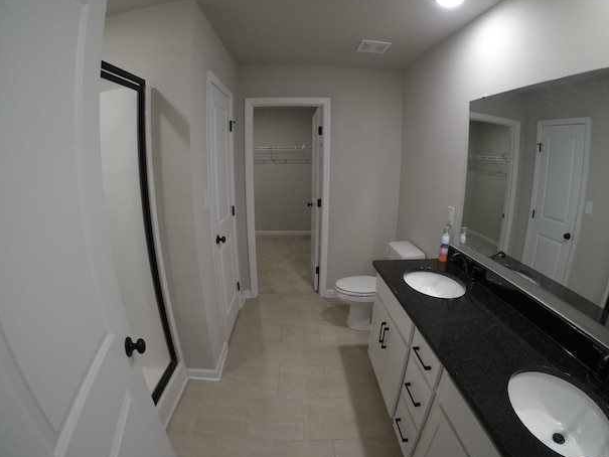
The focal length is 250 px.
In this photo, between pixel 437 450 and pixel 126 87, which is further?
pixel 126 87

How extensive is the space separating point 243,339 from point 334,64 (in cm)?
263

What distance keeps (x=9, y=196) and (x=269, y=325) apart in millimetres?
2271

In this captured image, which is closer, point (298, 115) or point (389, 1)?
point (389, 1)

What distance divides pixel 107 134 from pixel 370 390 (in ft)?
7.57

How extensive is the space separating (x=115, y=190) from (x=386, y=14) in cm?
189

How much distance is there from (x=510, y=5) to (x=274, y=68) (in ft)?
5.73

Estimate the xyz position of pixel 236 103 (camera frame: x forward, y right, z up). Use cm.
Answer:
(242, -65, 119)

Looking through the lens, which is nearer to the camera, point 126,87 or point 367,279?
point 126,87

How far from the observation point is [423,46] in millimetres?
1917

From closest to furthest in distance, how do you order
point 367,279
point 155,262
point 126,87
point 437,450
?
1. point 437,450
2. point 126,87
3. point 155,262
4. point 367,279

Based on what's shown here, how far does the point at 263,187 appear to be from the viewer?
4.84 m

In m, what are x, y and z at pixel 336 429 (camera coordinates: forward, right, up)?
(1.53, 0.19, -1.21)

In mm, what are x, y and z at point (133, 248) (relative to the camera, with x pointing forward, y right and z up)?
(1541, -1046, -120)

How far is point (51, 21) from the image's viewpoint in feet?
1.76

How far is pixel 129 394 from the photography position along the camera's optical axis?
2.64 ft

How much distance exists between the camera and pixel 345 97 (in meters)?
2.46

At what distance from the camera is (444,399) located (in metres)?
0.96

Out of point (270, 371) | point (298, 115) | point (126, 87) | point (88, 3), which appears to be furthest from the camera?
point (298, 115)

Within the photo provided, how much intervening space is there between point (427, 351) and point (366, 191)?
1846 millimetres

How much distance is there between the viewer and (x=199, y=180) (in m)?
1.58

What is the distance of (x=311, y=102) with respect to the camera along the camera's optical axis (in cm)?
244

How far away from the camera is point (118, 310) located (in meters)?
0.80
